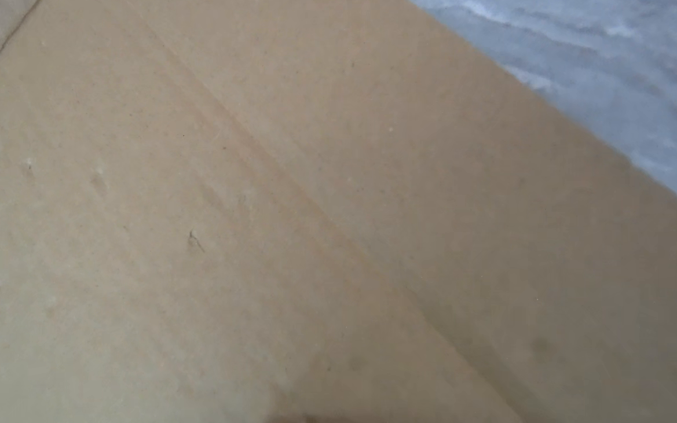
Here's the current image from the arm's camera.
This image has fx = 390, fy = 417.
Question: Give me the range from the camera to the cardboard at [123, 258]. Reply in plain English.
Answer: Estimated at 4.3 inches.

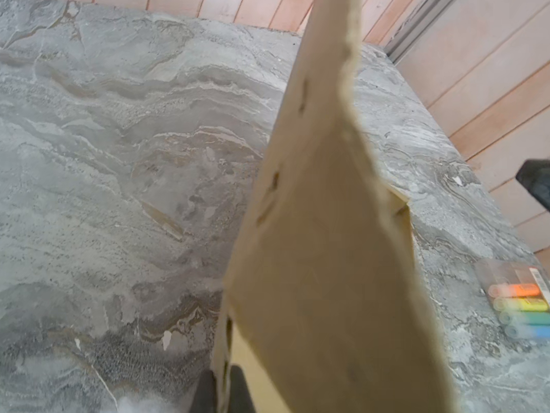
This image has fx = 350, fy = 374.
Question: Give me the range from the camera to the highlighter pack at [527, 304]. Reply in plain English.
Answer: Estimated at 20.4 inches.

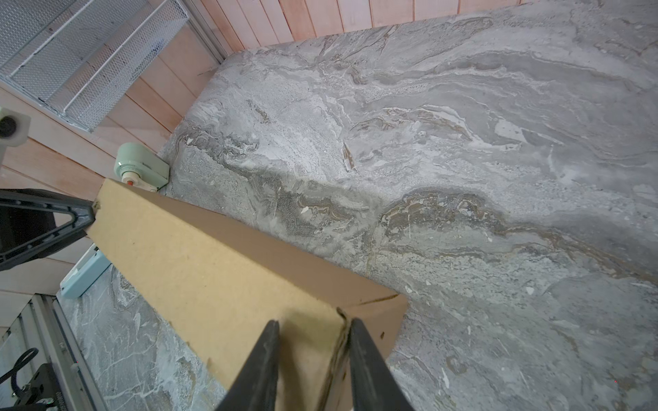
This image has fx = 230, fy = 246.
Question: Give me the range from the camera to the pale green tape dispenser at [141, 165]. Reply in plain English.
Answer: Estimated at 17.6 inches.

